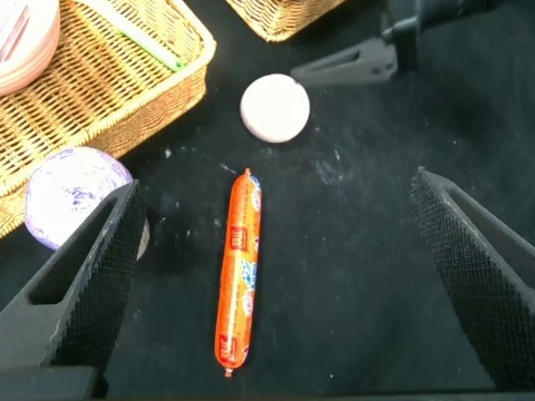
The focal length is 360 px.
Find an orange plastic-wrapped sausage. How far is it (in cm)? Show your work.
Location: (234, 322)
Edges: (228, 377), (249, 169)
Size in the image = sqrt((249 - 228)^2 + (377 - 169)^2) = 209 px
Real size ≈ 17.8 cm
Distance = focal length * real size / size in the image = 360 * 17.8 / 209 = 30.7 cm
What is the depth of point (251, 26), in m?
0.409
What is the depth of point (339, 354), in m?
0.325
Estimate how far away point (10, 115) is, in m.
0.316
